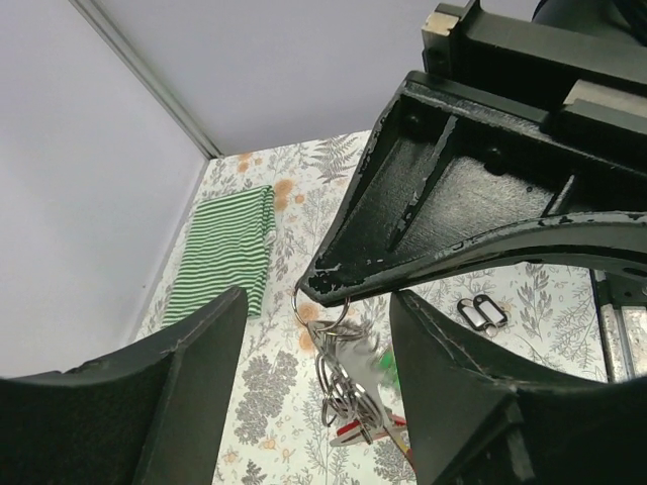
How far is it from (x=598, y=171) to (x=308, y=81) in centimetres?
71.0

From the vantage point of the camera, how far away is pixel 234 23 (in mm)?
669

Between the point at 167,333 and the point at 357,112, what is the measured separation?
0.76m

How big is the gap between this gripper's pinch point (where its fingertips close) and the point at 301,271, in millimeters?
486

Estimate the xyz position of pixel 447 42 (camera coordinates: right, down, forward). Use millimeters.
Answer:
(36, -60, 114)

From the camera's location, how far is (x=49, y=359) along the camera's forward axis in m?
0.60

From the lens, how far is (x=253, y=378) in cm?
56.5

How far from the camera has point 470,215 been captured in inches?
4.97

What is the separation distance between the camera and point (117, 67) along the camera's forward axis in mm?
738

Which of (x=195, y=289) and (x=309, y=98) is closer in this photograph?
(x=195, y=289)

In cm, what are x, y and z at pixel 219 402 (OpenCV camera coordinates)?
(-3.0, 4.4, 11.0)

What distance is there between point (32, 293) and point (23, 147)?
0.22 metres

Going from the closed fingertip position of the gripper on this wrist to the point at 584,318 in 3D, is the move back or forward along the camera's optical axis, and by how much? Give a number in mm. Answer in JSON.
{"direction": "forward", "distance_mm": 290}

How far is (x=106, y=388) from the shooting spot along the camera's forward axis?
2.13 inches

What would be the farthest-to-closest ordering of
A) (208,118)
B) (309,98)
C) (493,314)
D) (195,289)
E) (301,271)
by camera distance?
(208,118) → (309,98) → (195,289) → (301,271) → (493,314)

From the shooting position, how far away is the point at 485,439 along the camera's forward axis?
6.3 cm

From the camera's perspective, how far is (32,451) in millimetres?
45

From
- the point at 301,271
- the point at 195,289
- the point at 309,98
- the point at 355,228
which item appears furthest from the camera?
the point at 309,98

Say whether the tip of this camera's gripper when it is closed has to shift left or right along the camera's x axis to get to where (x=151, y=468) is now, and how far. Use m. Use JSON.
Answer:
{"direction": "left", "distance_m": 0.028}

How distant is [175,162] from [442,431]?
0.88 m

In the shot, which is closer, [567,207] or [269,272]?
[567,207]

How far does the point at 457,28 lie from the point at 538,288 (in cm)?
44.0

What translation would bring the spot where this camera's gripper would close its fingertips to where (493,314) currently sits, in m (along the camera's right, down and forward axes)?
(0.207, 0.063, 0.326)

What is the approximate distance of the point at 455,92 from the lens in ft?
0.40

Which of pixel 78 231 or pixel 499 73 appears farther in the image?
pixel 78 231

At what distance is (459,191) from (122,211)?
74.0 centimetres

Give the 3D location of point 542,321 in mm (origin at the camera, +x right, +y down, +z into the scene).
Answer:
(252, 86, 454)
